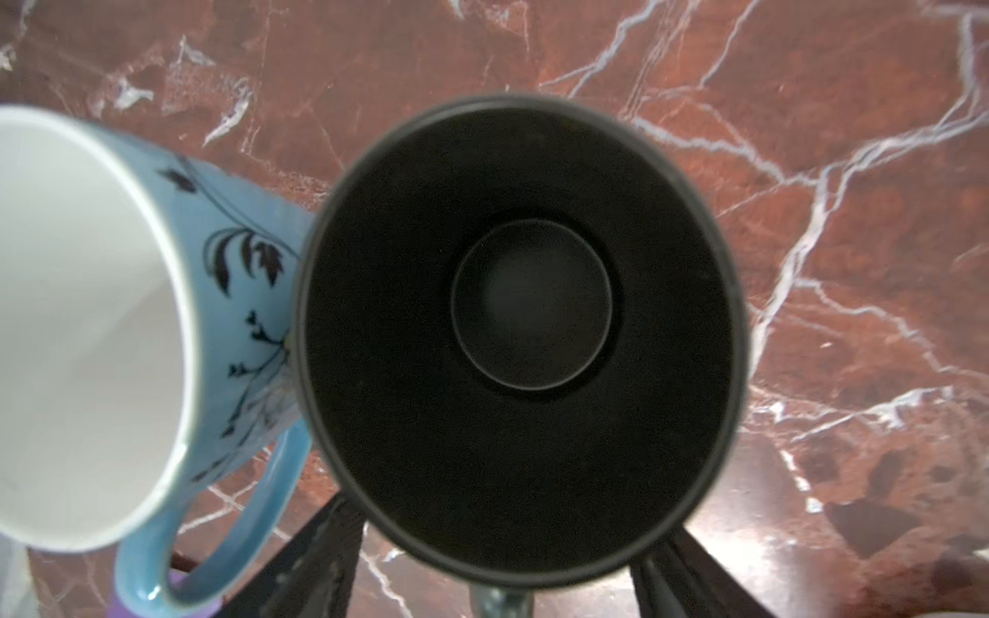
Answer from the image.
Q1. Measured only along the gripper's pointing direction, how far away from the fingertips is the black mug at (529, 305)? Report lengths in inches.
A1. 2.8

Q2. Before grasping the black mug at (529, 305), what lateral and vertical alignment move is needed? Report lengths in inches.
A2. right by 0.7 and up by 0.9

